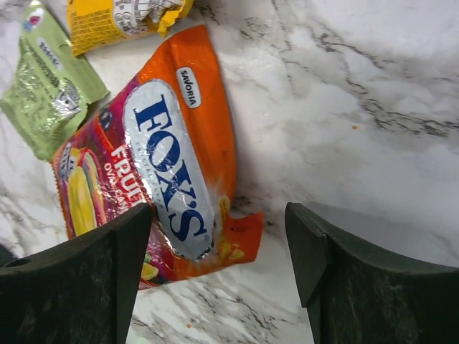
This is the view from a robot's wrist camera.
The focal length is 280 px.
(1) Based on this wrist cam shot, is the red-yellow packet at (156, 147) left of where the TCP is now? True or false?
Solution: true
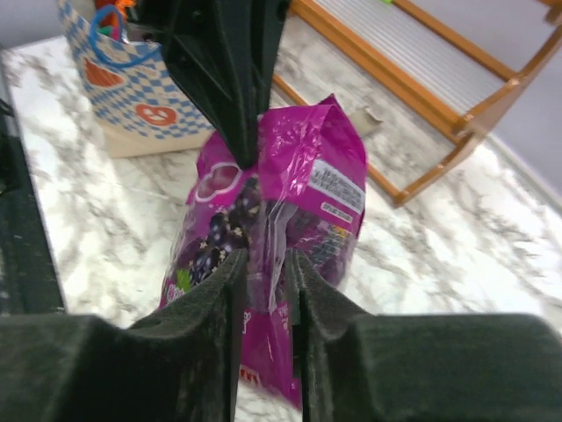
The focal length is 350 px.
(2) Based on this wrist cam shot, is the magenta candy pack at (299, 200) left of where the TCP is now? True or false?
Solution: false
